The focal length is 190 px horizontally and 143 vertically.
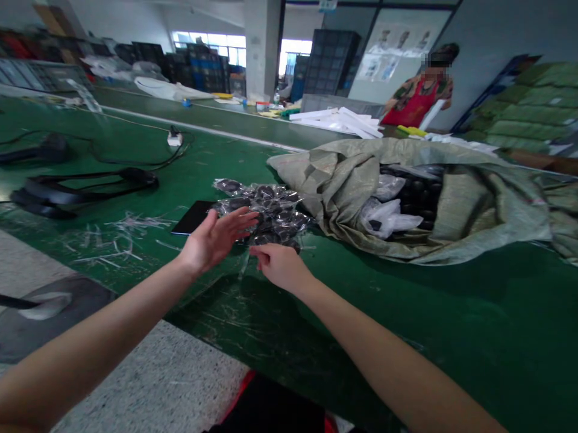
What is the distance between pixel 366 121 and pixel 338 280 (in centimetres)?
145.1

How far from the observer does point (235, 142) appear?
41.08 inches

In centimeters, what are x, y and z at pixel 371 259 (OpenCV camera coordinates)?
(19.7, 13.6, 45.2)

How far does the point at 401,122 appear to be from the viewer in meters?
1.96

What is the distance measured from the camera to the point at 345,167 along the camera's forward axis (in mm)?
542

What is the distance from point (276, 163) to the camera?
745mm

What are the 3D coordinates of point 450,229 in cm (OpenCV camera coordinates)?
(37.9, 4.1, 45.2)

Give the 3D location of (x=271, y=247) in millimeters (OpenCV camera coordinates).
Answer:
(-30, 70, 313)

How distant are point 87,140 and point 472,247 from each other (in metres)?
1.43

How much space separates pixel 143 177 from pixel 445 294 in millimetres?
848

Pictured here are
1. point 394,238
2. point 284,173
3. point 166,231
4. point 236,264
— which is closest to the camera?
point 236,264

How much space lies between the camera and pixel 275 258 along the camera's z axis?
29.7 cm

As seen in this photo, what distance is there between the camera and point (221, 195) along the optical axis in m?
0.63

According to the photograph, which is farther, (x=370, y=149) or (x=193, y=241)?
(x=370, y=149)

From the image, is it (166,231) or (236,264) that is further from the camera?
(166,231)

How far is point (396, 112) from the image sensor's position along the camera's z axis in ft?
6.51

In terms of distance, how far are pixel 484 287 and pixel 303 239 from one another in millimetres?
440

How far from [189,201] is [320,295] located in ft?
1.62

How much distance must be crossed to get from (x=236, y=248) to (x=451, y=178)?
2.267 ft

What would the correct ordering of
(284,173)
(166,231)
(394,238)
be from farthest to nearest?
(284,173) → (394,238) → (166,231)

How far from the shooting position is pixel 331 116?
4.565 ft

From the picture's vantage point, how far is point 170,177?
25.31 inches

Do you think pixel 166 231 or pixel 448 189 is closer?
pixel 166 231
